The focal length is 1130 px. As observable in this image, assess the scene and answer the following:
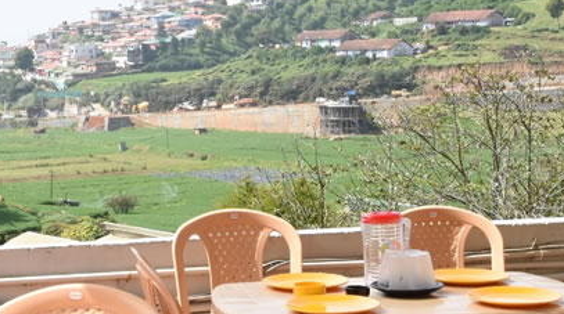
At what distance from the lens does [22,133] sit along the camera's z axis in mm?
17808

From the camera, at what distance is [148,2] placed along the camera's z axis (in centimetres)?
1908

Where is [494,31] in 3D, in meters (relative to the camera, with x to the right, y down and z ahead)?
(3.15, -1.88, 17.11)

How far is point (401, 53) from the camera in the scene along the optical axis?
1705 centimetres

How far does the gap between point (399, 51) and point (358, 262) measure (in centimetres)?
1282

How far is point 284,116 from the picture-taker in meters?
17.5

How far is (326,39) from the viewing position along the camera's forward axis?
688 inches

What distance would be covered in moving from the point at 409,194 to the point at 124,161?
29.8 feet

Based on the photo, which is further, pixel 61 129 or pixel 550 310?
pixel 61 129

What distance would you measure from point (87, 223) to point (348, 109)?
177 inches

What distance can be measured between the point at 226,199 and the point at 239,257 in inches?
468

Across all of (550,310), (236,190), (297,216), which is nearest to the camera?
(550,310)

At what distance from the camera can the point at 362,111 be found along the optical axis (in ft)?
53.8

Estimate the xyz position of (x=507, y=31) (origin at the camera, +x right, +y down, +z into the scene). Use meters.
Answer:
(3.36, -1.88, 17.10)

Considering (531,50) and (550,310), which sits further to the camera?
(531,50)

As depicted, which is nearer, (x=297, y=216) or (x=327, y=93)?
(x=297, y=216)

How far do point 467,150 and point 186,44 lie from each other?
997 cm

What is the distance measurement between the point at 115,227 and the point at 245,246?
13.6m

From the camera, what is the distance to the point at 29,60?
18672mm

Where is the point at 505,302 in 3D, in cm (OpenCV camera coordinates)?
(64, 42, 331)

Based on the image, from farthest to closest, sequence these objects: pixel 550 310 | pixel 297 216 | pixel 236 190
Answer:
pixel 236 190 → pixel 297 216 → pixel 550 310

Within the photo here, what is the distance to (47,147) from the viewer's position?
58.5 ft

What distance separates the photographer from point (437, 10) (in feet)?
56.5
